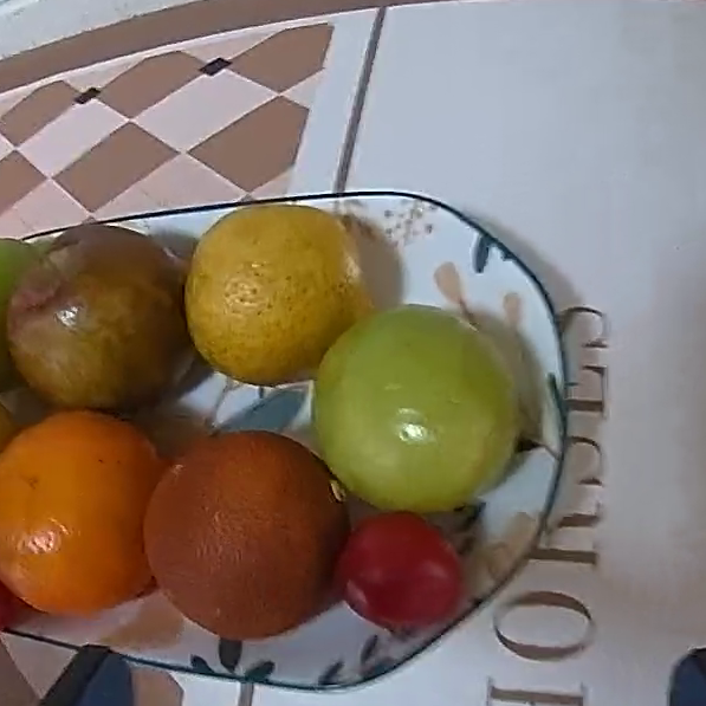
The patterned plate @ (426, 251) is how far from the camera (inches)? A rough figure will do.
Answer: about 9in
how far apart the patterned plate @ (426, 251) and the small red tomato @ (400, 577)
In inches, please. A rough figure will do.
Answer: about 4in
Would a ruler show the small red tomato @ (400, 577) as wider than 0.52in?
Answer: yes
